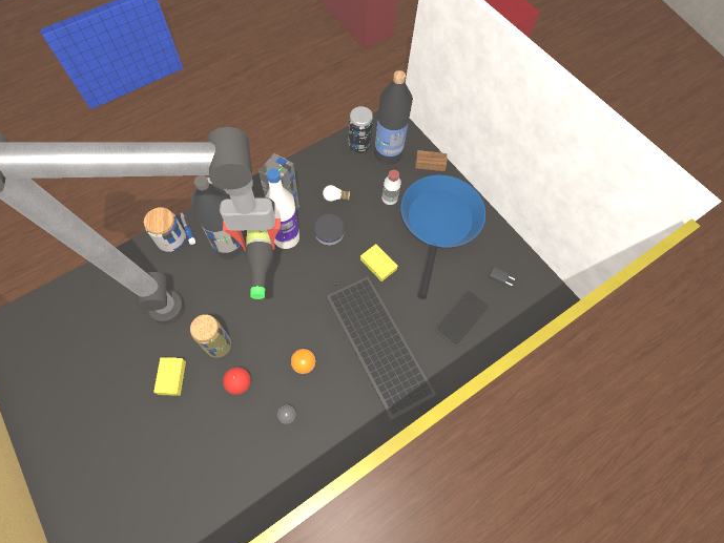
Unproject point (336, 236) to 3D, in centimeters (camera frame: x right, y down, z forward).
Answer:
(-7.0, -9.6, 133.0)

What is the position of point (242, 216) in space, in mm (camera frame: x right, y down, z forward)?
(-226, -103, 894)

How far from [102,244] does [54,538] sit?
67.0 centimetres

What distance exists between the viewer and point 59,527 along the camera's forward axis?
3.399 feet

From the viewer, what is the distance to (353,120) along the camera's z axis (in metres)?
1.377

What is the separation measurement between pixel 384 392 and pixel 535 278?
1.740ft

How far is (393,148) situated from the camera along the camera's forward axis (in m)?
1.413

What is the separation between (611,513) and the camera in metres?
1.808

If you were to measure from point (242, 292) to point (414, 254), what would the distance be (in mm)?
488

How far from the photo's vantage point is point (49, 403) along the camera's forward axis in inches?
44.98

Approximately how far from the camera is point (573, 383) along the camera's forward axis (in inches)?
78.80

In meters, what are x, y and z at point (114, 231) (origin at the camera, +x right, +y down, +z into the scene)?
(-1.162, -0.187, 2.201)

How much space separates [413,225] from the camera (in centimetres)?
139.1

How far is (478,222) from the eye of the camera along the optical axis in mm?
1378

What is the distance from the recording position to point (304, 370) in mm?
1163

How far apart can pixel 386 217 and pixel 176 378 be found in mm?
714

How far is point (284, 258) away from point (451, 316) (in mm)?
482

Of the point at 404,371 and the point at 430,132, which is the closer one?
the point at 404,371

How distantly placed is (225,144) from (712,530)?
7.065 ft
